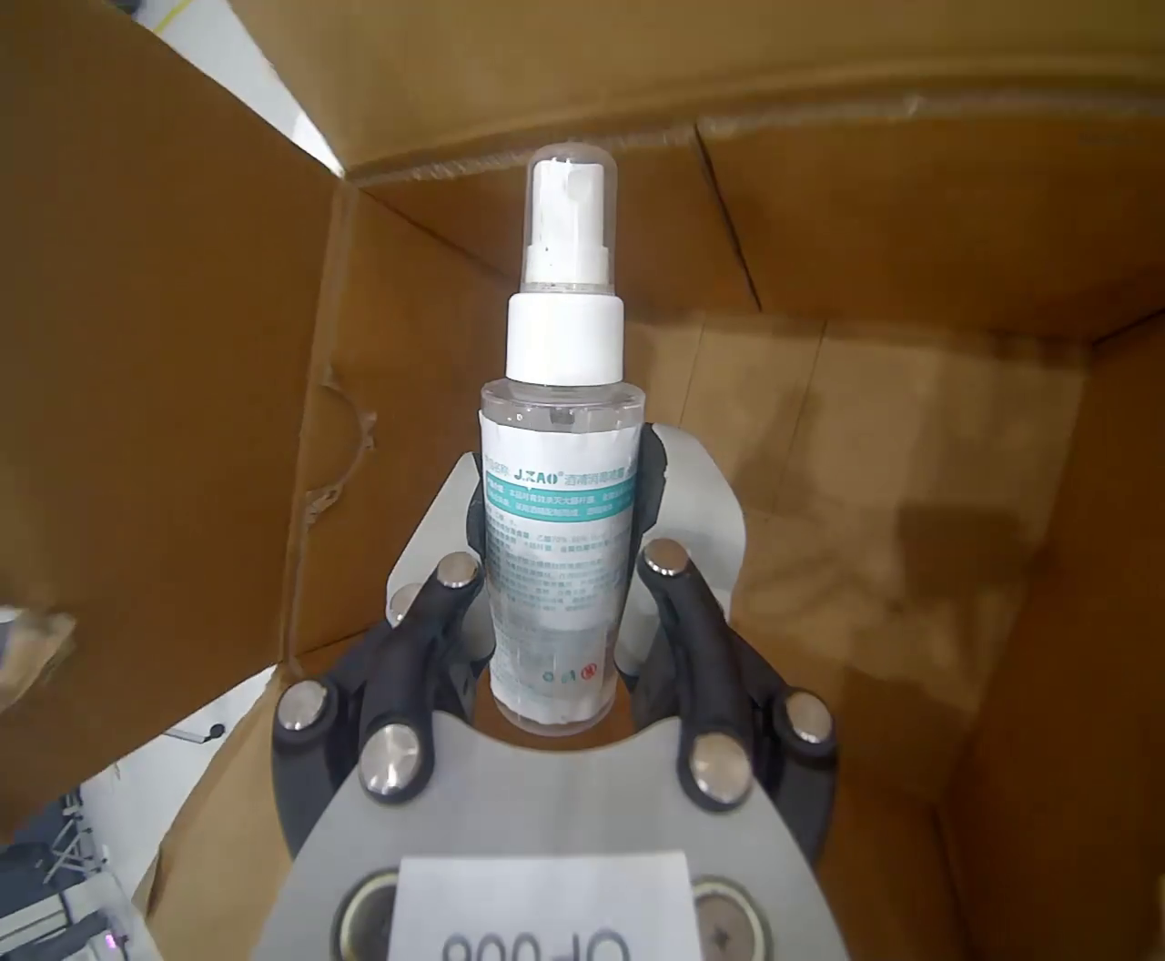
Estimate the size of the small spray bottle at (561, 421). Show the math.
True size ≈ 14.3 cm
Endpoints: (539, 733), (581, 143)
Apparent size = √((581 - 539)² + (733 - 143)²) = 591 px
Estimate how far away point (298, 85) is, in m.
0.15
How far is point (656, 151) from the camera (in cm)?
12.3
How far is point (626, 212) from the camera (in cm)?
16.3
